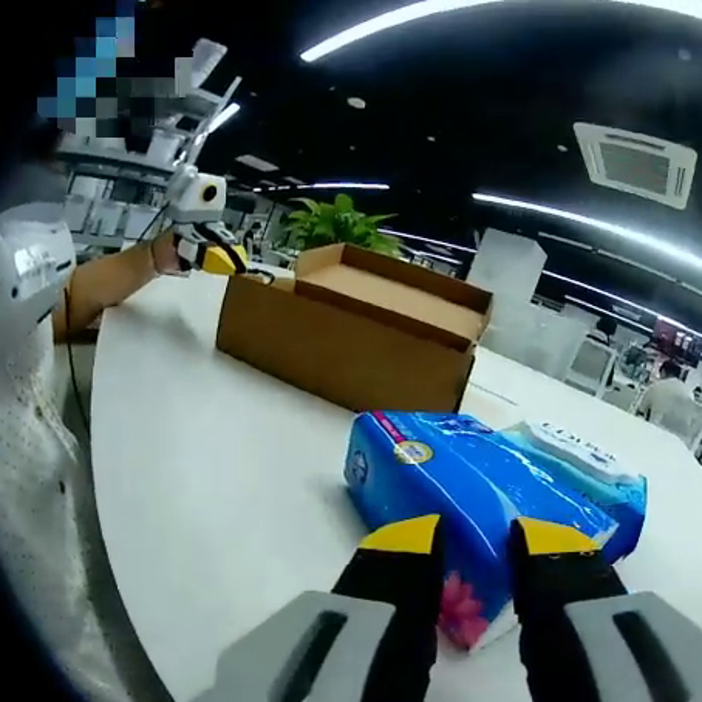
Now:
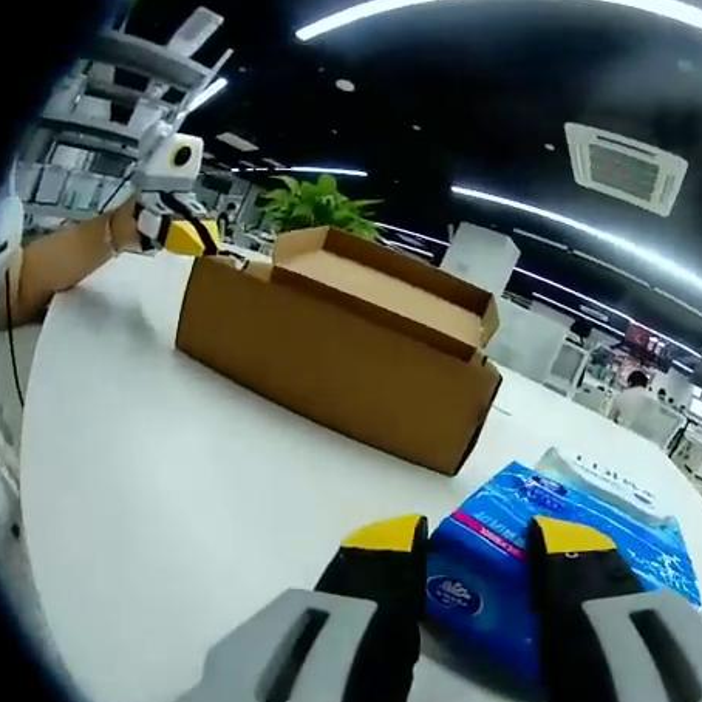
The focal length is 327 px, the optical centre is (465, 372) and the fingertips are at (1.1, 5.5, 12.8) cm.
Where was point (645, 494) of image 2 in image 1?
[606, 456]
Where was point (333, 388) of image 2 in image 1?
[345, 373]
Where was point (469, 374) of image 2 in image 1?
[456, 358]
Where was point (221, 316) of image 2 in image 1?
[254, 321]
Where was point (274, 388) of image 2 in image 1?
[299, 377]
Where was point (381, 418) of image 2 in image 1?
[381, 395]
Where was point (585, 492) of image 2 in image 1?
[539, 450]
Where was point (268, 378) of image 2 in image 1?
[294, 369]
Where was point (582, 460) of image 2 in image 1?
[548, 426]
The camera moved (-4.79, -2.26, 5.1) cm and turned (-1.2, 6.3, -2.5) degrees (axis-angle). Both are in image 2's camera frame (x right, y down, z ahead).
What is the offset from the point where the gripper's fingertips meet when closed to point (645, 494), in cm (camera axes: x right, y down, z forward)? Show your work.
Same point in image 1: (606, 456)
Lens distortion: too large to triangulate
Depth ~ 21.2 cm
Right of the camera ~ 13.9 cm
Down from the camera ~ 9.4 cm
Offset = (right, down, depth) - fingertips = (13.9, 9.4, 21.2) - (1.1, 5.5, 12.8) = (12.8, 3.9, 8.4) cm
Between the fingers? no
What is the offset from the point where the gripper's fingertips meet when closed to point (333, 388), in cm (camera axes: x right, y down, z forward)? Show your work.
Same point in image 1: (345, 373)
Lens distortion: small
With the camera's turn undone = (345, 373) rotated by (1.2, -6.3, 2.5) degrees = (302, 360)
Shift in x = 302 - 333 = -31 px
Pixels from centre = 302 - 465 = -163 px
Depth = (focal length * move right - pixels from centre * move ahead) / shift = (327 * (-4.79) - (-163) * 5.1) / (-31) = (-1566.33 - (-831.3)) / (-31) = -735.03 / (-31) = 23.7 cm
Right of the camera ~ -10.3 cm
Down from the camera ~ 1.3 cm
Offset = (right, down, depth) - fingertips = (-10.3, 1.3, 23.7) - (1.1, 5.5, 12.8) = (-11.4, -4.2, 10.9) cm
Between the fingers? no
